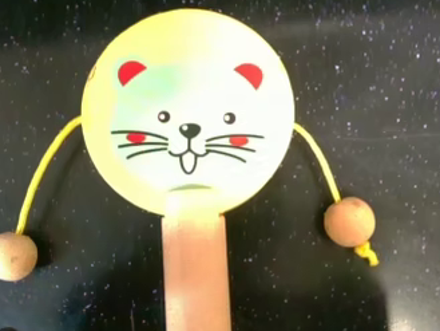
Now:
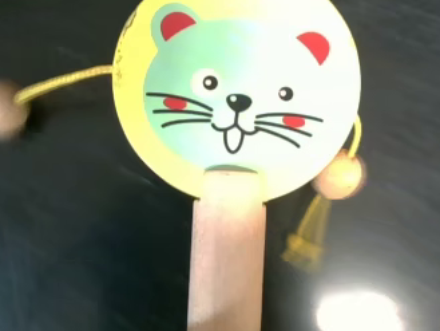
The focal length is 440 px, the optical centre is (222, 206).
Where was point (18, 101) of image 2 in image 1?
moved
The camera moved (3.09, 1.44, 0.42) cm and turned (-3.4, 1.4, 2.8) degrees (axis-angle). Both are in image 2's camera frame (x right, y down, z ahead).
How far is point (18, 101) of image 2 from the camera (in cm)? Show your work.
In image 1: it moved, so can't triangulate
Depth by eye ≈ 10.5 cm
